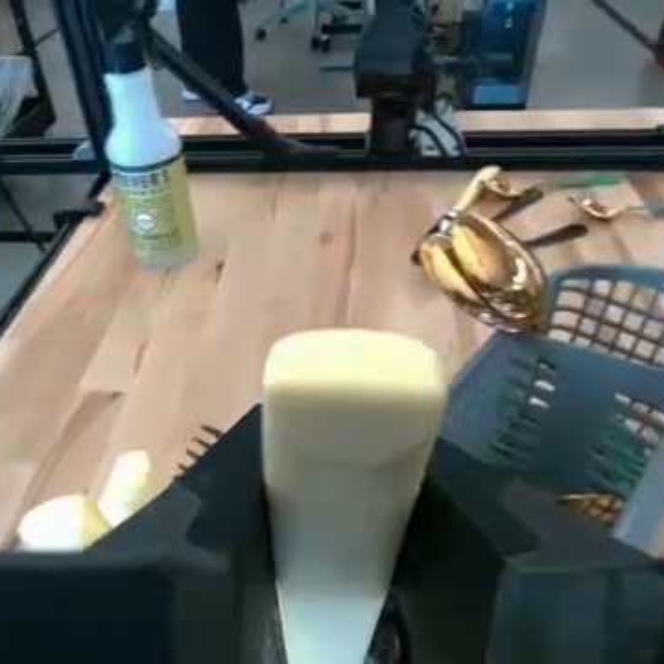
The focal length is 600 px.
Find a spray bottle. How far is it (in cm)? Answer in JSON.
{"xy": [150, 176], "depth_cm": 54.4}
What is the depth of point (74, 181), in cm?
78.0
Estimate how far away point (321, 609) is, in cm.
9.3
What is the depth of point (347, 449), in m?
0.071
